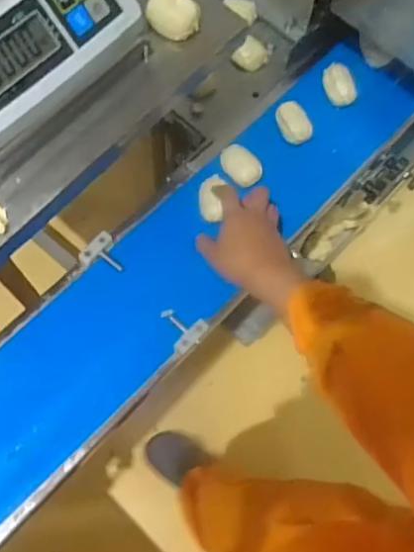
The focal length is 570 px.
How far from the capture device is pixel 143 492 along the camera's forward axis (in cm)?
134.7

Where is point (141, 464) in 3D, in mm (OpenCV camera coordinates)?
(-160, 459, 1370)

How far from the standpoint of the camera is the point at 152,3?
0.604 m

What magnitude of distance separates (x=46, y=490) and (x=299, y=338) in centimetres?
34.7

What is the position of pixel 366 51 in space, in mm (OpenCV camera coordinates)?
(240, -337, 876)

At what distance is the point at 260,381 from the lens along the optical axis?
1.411 m

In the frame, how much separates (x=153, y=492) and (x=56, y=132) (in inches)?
40.27

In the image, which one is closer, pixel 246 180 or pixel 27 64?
pixel 27 64

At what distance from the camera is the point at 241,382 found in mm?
1427

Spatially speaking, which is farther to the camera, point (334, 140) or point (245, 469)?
point (245, 469)

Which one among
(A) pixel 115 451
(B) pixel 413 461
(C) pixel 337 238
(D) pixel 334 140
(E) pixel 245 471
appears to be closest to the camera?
(B) pixel 413 461

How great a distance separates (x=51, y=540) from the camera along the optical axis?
1.297 metres

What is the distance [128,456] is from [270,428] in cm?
39.5

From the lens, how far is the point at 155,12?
1.995 feet

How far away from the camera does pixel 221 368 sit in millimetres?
1436

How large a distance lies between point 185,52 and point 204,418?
1.002 m

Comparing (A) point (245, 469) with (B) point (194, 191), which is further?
(A) point (245, 469)

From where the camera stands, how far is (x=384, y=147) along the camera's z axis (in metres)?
0.850

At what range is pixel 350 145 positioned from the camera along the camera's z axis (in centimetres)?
82.8

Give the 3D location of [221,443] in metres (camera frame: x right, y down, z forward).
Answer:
(0.036, 0.421, 1.417)

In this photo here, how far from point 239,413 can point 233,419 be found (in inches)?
0.90

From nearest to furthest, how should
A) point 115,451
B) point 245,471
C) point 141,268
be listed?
point 141,268 → point 245,471 → point 115,451

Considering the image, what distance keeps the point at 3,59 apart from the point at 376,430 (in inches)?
17.75
